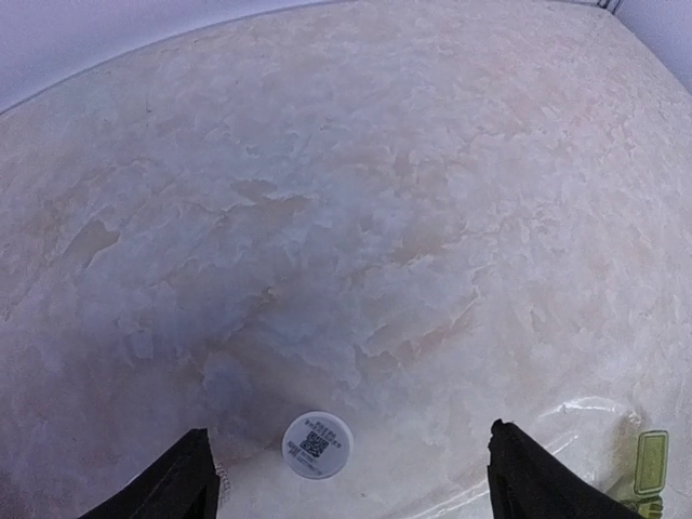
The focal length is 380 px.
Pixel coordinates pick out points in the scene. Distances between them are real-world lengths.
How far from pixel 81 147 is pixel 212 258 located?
15.3 cm

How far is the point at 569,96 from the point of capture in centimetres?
31.2

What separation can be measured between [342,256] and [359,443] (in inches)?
4.02

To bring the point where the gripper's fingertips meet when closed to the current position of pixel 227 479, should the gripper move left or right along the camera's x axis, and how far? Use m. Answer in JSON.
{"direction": "left", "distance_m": 0.060}

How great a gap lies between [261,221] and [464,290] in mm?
126

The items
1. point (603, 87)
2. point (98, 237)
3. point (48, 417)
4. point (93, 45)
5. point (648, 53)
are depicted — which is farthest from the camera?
point (648, 53)

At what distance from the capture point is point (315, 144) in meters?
0.248

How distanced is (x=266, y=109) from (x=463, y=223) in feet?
0.520

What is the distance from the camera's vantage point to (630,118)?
31.8 centimetres

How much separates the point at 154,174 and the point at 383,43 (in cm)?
22.5

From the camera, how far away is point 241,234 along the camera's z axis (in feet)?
0.709

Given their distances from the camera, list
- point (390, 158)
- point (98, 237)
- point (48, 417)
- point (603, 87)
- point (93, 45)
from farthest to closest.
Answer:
point (603, 87)
point (93, 45)
point (390, 158)
point (98, 237)
point (48, 417)

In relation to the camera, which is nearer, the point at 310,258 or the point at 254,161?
the point at 310,258

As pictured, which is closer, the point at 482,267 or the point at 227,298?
the point at 227,298

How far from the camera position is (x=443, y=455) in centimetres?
17.6

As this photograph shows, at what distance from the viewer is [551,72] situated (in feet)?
1.066

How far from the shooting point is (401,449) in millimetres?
176

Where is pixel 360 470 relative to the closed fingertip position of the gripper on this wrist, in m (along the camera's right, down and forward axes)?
(0.005, 0.054, 0.076)

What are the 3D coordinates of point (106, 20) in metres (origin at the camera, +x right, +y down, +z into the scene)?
(-0.230, -0.229, 0.263)

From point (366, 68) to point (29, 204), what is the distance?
28.4cm

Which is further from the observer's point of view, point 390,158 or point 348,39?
point 348,39

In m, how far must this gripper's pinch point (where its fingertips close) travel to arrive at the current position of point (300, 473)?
0.045

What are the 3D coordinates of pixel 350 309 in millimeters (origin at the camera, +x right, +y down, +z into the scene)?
(2, 27, 204)

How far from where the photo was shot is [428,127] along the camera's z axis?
265 mm

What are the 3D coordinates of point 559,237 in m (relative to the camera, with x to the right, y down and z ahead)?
(0.148, -0.016, 0.239)

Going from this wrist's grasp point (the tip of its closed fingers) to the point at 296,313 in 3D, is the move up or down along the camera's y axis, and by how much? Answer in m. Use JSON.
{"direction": "up", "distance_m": 0.023}

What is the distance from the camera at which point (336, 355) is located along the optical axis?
19.3cm
